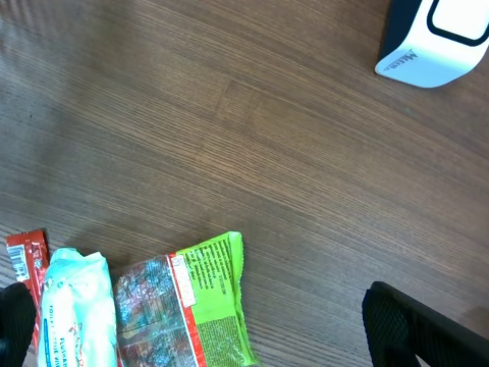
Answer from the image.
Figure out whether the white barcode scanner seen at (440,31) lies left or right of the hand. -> Right.
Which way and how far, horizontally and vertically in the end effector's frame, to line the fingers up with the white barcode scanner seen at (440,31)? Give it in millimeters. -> Right by 235 mm; up by 66 mm.
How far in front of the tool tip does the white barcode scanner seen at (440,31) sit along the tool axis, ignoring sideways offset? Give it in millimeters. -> Around 284 mm.
